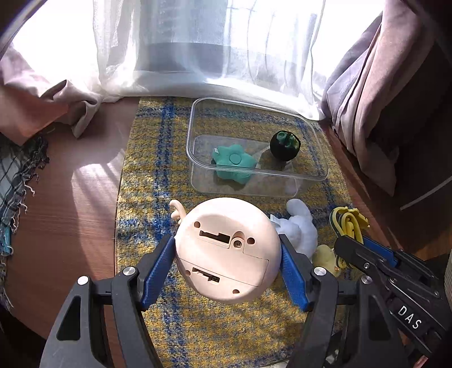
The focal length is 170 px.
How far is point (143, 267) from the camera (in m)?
0.079
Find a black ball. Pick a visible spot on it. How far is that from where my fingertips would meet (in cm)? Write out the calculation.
Where the fingertips would meet: pixel (224, 237), depth ≈ 13.1 cm
Black ball: pixel (284, 145), depth ≈ 30.9 cm
Ahead = object depth - fingertip depth = 30.9 - 13.1 = 17.8 cm
Right of the fingertips ≈ 11.2 cm
Down from the fingertips ≈ -12.2 cm
Straight-line distance = √(ahead² + right² + down²) = √(17.8² + 11.2² + (-12.2)²) = 24.3 cm
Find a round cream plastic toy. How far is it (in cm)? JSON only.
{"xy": [226, 249], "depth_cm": 10.2}
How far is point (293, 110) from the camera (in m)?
0.403
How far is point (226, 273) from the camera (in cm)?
9.9
